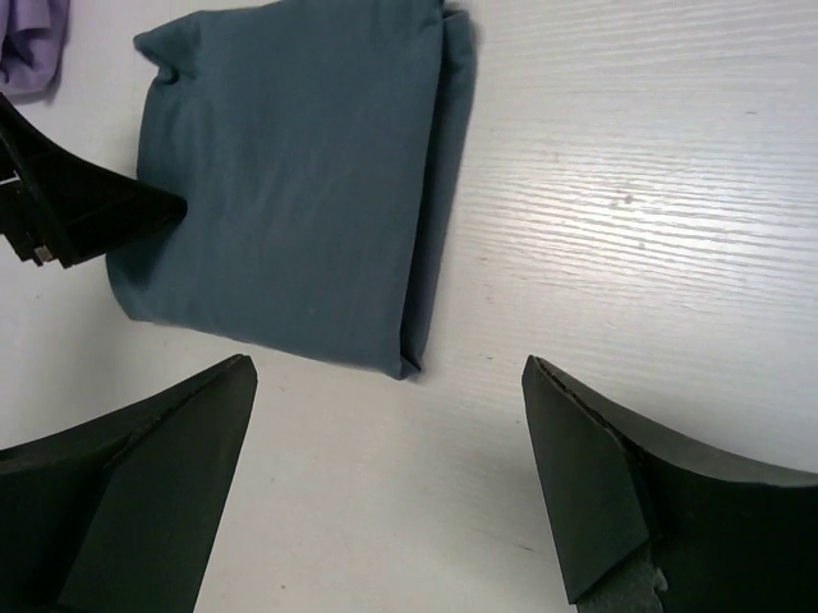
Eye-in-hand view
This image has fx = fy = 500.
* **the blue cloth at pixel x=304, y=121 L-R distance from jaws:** left 6.0 cm
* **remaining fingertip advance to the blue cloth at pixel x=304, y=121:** 20.6 cm
